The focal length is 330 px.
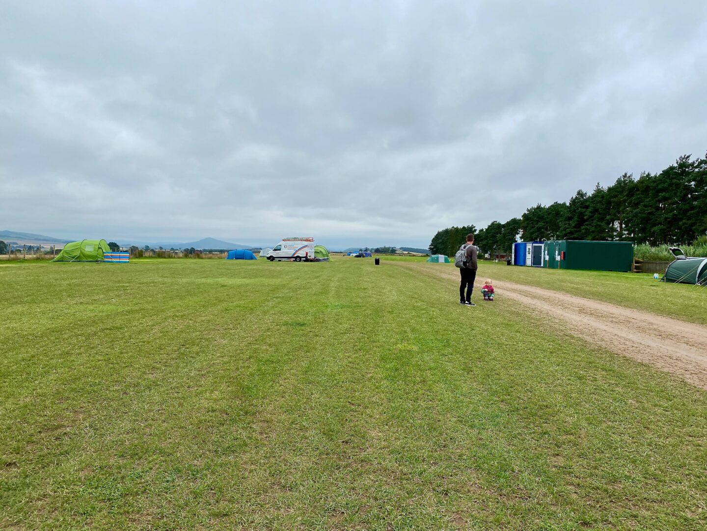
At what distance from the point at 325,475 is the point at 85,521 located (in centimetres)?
158

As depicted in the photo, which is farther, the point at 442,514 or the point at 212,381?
the point at 212,381

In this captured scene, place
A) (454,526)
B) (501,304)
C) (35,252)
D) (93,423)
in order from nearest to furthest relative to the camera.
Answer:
1. (454,526)
2. (93,423)
3. (501,304)
4. (35,252)

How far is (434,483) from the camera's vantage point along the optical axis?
2523mm

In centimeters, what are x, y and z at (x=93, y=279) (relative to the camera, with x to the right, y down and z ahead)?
(-1277, 69, 1614)

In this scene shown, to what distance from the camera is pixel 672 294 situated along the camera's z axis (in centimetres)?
1411

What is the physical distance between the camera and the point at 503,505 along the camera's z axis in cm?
231

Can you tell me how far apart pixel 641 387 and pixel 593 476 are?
262 centimetres

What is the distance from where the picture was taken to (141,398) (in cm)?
390

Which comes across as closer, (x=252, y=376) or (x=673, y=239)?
(x=252, y=376)

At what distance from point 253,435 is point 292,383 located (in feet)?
4.03

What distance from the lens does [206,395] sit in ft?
13.1

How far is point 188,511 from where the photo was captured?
2230 millimetres

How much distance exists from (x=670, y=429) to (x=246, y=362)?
5.23 metres

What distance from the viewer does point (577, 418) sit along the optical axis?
3527mm

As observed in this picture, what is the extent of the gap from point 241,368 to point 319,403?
166 centimetres

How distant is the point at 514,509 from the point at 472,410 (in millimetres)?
1392

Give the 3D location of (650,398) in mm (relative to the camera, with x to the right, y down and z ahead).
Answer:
(3672, 1637, 4074)

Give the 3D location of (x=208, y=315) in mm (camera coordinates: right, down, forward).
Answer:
(-3712, 1292, 8453)

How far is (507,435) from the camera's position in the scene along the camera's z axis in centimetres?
319

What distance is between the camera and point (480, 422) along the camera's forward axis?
11.2 feet

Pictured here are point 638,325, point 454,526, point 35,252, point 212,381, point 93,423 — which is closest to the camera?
point 454,526

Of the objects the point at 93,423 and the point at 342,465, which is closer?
the point at 342,465
